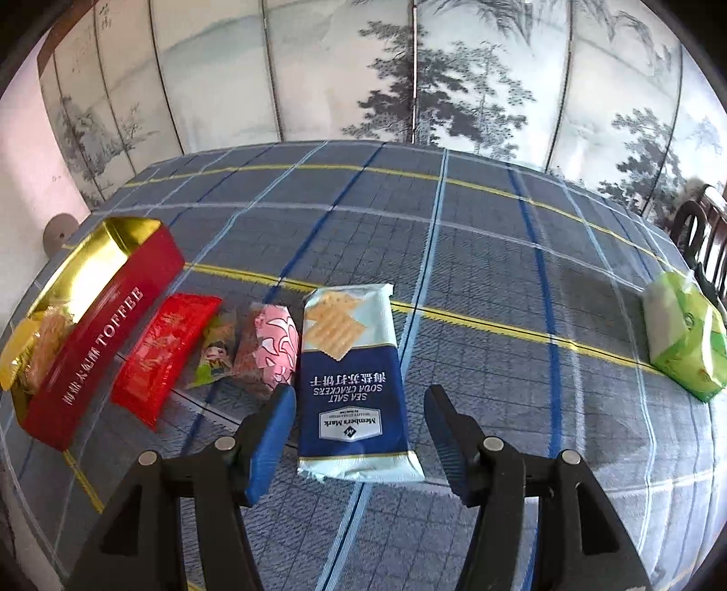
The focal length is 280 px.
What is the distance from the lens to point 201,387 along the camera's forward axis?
0.509 feet

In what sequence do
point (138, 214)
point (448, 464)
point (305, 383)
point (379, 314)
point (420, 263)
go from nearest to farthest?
point (448, 464)
point (305, 383)
point (379, 314)
point (420, 263)
point (138, 214)

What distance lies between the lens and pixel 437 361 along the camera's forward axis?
16.3cm

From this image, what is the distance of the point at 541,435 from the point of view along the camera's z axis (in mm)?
127

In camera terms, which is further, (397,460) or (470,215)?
(470,215)

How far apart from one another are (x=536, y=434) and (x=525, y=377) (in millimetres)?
38

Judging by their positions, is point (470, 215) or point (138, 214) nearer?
point (470, 215)

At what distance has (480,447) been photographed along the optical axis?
7.1 cm

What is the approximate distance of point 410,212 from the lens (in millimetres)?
263

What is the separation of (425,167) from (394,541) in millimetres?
397

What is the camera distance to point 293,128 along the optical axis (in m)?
0.843

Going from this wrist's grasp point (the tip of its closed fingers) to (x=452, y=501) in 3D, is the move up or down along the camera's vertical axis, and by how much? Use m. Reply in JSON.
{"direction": "down", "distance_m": 0.057}

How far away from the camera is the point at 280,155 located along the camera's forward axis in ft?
1.290

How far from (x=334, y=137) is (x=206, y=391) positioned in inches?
37.65

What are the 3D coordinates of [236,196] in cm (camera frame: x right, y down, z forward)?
(-15.6, -15.2, 31.2)

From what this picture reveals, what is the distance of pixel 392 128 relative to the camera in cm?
75.1

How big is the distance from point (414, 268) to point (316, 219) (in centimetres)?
11.3

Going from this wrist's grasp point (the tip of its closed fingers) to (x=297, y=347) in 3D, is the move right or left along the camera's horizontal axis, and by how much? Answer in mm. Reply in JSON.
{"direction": "left", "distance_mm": 36}

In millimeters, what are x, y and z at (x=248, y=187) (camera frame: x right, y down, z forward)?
(-146, -169, 324)

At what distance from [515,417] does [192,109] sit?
132.8cm

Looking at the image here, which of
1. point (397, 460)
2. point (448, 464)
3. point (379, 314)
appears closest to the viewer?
point (448, 464)

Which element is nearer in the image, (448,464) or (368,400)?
(448,464)

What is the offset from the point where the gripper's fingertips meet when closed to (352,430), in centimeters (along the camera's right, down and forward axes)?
(-0.4, 1.8, -0.5)

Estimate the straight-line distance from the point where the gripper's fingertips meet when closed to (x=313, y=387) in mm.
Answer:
26

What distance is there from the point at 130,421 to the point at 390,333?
19.0 centimetres

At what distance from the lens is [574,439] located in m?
0.120

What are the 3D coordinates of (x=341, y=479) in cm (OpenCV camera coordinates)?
(-0.9, 8.3, 12.4)
